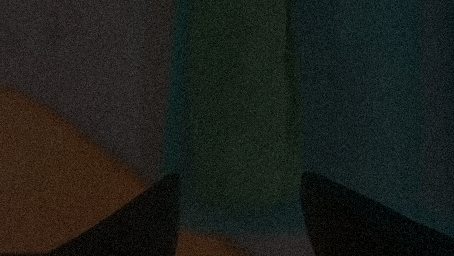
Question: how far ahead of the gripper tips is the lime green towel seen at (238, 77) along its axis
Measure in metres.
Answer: 0.072

